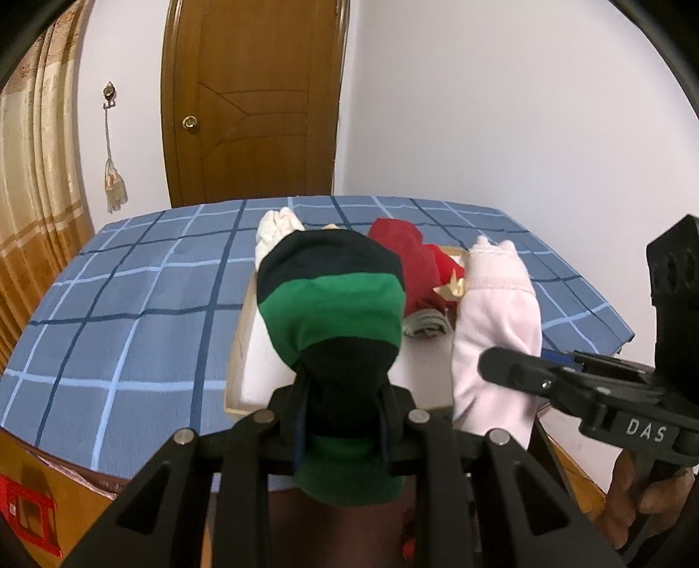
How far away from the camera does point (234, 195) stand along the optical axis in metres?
1.20

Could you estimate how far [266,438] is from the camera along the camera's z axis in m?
0.07

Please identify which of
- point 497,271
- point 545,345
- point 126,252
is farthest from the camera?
point 126,252

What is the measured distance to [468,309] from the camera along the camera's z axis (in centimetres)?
12.3

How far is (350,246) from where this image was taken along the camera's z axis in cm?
12.9

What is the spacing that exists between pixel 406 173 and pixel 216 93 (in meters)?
0.95

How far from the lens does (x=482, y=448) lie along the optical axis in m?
0.07

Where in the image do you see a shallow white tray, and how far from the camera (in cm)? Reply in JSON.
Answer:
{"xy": [239, 350], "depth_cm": 23.0}

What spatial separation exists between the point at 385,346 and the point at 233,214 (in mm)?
507

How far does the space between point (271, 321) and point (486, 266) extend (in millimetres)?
112

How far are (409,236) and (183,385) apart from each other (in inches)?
11.81

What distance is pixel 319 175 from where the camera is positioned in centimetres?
140.7

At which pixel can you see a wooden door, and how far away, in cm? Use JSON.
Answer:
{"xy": [249, 101], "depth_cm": 93.5}

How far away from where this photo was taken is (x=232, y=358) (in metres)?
0.21

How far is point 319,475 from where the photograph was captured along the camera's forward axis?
0.296 ft

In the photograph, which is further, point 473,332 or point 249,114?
point 249,114

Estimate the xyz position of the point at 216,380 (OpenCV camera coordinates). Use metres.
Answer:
(-0.116, 0.075, 0.219)

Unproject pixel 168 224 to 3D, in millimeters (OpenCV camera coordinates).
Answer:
(-369, -159, 465)

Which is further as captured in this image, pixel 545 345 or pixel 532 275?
pixel 532 275

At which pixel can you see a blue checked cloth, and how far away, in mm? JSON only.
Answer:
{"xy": [131, 306], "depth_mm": 275}
